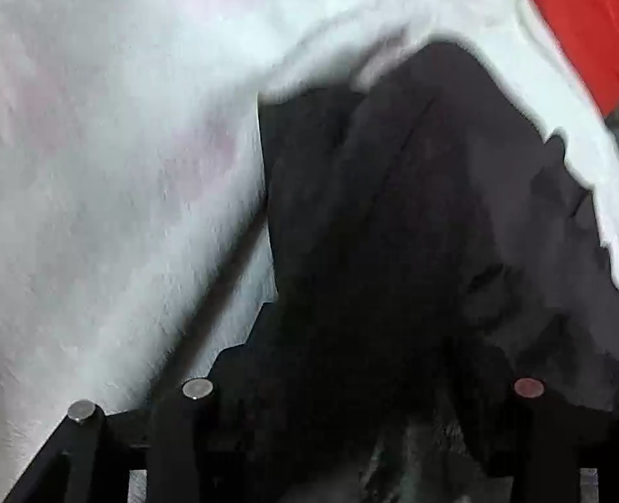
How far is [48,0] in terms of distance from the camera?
0.408 feet

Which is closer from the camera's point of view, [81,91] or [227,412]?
[227,412]

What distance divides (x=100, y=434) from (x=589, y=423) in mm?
106

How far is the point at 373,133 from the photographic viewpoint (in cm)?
16.2

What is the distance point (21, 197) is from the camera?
0.377 feet

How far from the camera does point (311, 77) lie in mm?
189

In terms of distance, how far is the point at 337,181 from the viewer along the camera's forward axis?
151 millimetres

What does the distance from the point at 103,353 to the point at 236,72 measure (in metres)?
0.132

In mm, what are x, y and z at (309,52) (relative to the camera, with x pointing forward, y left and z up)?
(192, 2, 104)

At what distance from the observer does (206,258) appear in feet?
0.493

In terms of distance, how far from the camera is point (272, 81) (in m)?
0.178

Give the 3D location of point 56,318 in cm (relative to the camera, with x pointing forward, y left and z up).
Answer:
(11.6, 8.7, -2.5)

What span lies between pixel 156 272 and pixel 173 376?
0.037m

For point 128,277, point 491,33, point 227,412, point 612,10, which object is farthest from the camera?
point 612,10

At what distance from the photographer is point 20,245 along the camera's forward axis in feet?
0.368

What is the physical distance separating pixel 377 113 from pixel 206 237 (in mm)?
91

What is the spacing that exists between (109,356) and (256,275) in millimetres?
66

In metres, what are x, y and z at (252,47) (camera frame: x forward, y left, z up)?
(0.176, 0.030, 0.098)

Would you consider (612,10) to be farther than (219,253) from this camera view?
Yes

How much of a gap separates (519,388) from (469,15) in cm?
38.3

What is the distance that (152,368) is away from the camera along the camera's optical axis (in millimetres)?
130

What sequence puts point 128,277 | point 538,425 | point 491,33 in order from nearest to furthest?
point 538,425 → point 128,277 → point 491,33

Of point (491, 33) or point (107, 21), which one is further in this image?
point (491, 33)
